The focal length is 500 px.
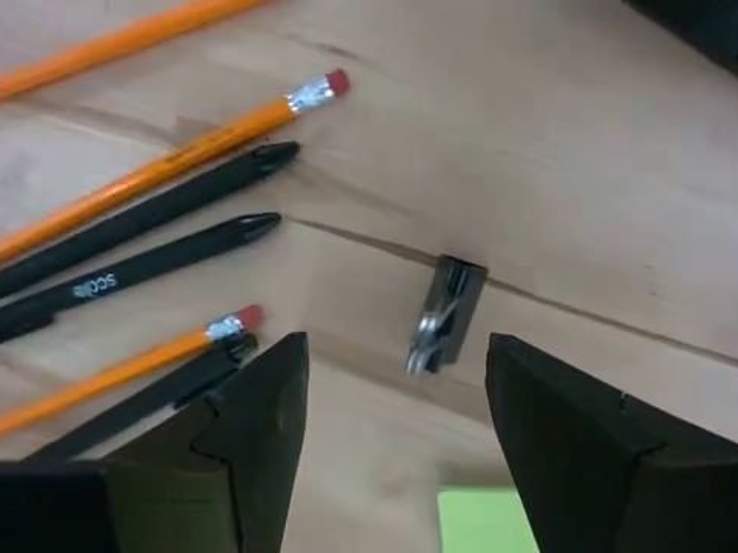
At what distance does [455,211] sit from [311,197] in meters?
0.048

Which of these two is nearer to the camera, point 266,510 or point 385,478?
point 266,510

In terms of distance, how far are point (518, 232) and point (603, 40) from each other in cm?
5.9

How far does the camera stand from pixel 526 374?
0.276 feet

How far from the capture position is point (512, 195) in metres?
0.154

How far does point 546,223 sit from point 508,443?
8.1cm

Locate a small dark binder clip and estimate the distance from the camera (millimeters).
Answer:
[442, 314], 154 millimeters

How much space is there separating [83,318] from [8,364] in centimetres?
4.4

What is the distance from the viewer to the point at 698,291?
14.7 centimetres

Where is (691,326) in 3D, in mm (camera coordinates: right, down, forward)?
(95, 15, 148)

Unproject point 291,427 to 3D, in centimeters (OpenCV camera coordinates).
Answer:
(-1.4, 2.7, 8.8)

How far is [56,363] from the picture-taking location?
0.640ft

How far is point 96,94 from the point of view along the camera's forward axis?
177 millimetres

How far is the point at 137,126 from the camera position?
0.176m

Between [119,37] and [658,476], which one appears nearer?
[658,476]

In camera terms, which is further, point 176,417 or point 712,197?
point 712,197

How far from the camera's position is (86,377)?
0.632 ft

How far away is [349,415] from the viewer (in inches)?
6.81
